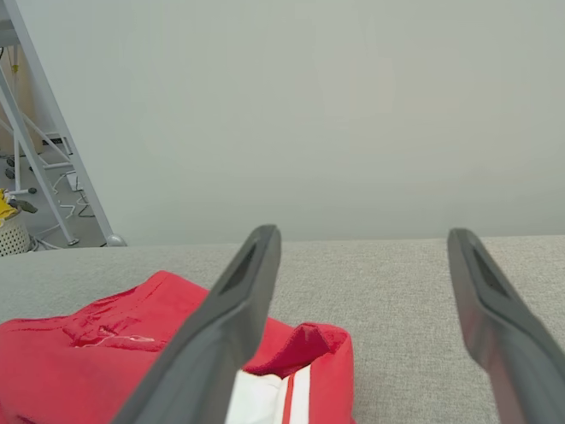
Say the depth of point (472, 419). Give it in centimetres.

23.1 cm

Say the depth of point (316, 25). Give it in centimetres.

57.0 cm

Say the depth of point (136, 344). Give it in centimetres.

33.9 cm

